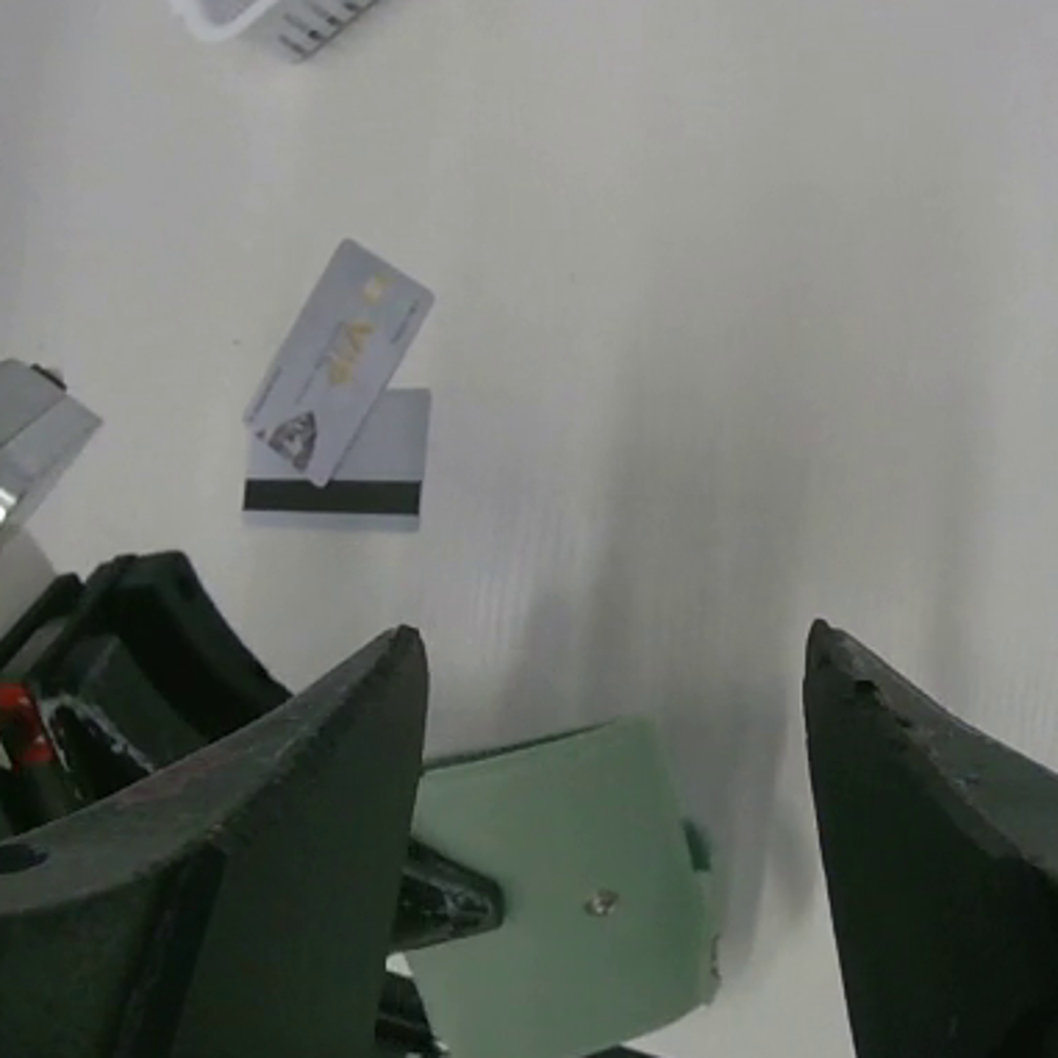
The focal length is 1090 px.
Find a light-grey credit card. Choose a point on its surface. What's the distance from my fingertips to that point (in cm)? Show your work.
Where the fingertips would meet: at (614, 651), depth ≈ 14.9 cm
Light-grey credit card: at (359, 320), depth ≈ 41.9 cm
Forward = object depth - fingertip depth = 41.9 - 14.9 = 27.0 cm
Right of the fingertips ≈ -10.5 cm
Down from the fingertips ≈ -9.1 cm
Distance = √(forward² + right² + down²) = √(27.0² + (-10.5)² + (-9.1)²) = 30.4 cm
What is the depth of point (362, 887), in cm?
11.0
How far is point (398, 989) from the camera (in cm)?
37.7
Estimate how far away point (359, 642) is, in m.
0.400
